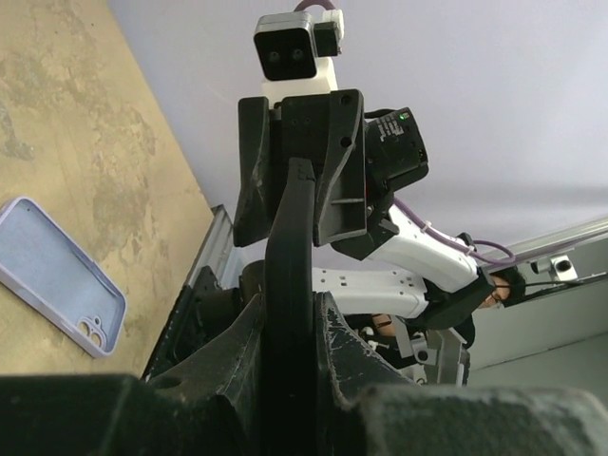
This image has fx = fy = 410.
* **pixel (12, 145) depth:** 14.3 in
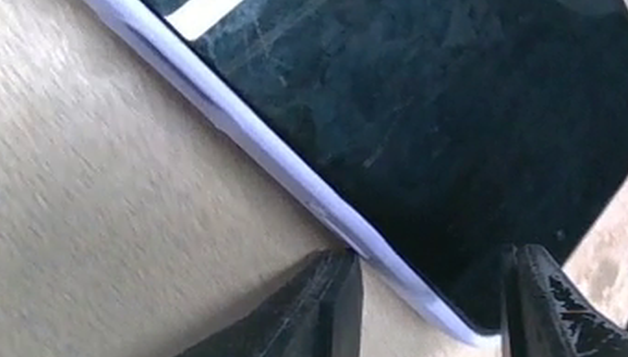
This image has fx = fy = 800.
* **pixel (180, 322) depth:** 5.5 in
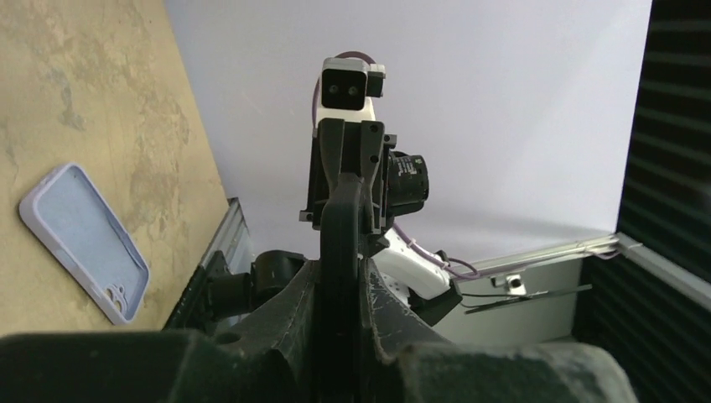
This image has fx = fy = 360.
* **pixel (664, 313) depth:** 100.5 in
